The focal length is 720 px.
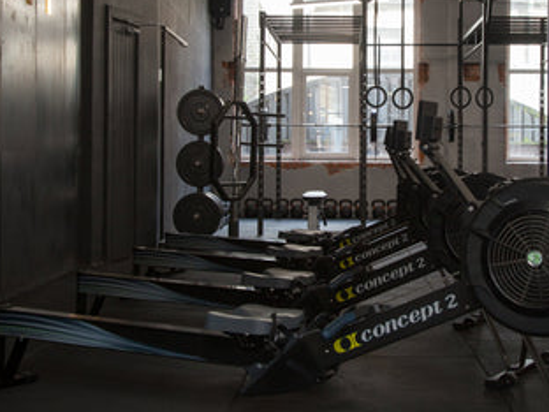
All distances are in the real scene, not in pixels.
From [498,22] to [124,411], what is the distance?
26.7 feet

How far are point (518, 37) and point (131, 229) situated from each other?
5965 millimetres

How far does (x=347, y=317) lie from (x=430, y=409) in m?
0.51

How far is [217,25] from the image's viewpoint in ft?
41.8

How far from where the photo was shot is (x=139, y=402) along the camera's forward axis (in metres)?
3.20

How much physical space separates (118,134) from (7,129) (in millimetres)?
1930

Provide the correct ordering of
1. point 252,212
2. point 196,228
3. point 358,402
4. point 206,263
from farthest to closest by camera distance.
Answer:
point 252,212, point 196,228, point 206,263, point 358,402

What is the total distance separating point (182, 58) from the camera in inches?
406

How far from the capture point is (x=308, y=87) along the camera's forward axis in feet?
42.8

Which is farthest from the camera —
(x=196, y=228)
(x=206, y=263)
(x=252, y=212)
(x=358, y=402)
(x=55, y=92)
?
(x=252, y=212)

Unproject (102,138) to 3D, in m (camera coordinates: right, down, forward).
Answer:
(-1.62, -0.65, 6.96)

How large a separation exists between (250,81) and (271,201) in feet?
7.98

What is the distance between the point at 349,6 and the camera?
12.7 meters

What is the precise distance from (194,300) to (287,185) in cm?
865

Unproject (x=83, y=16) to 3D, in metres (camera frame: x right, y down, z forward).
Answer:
(-1.77, -1.77, 6.76)

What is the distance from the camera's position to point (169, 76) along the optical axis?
31.3 feet

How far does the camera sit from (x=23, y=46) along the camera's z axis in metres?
5.52

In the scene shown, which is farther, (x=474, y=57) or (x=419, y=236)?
(x=474, y=57)

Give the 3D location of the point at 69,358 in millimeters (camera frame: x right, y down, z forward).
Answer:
(-1047, 777, 3892)

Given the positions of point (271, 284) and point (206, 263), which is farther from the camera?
point (206, 263)

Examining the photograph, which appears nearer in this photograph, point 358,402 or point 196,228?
point 358,402

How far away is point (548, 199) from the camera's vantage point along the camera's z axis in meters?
2.44

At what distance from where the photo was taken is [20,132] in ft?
18.2
